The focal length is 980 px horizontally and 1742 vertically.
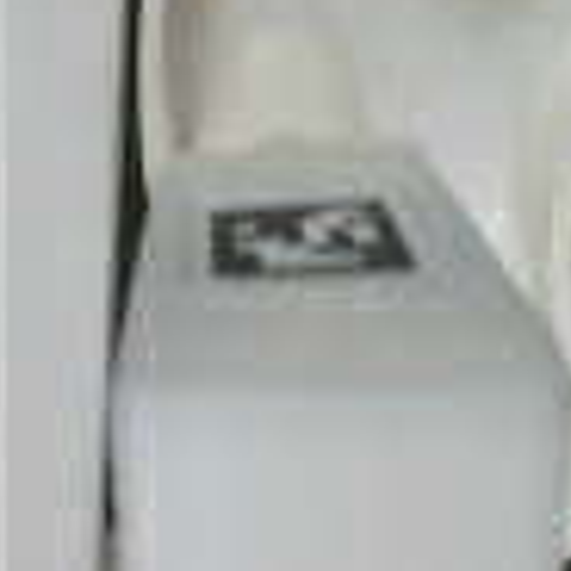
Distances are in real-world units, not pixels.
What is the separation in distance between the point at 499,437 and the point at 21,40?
0.092 m

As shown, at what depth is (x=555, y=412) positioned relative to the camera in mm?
81

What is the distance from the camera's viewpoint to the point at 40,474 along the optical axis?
16.4 cm

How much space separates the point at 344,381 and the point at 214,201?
0.043 metres

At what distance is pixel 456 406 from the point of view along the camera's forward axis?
0.079 metres

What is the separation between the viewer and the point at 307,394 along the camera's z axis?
78mm

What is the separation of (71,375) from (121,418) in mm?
85

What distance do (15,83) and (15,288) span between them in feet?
0.065

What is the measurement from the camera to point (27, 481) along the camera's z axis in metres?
0.165

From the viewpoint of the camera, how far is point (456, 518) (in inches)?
3.22

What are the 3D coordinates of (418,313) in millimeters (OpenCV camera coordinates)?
(12, 1, 89)

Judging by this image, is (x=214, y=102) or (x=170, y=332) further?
(x=214, y=102)

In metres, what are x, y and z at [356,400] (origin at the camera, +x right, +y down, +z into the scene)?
(0.006, 0.005, 0.079)

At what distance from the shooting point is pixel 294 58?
0.175 m

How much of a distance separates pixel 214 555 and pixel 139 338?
0.042 ft

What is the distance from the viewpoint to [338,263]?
3.93 inches

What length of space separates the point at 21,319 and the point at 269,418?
90mm

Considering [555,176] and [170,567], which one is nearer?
[170,567]

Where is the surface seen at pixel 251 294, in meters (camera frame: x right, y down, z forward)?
(-0.003, 0.001, 0.093)

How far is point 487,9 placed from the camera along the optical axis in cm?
17.7

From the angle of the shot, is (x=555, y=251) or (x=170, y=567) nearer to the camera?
(x=170, y=567)
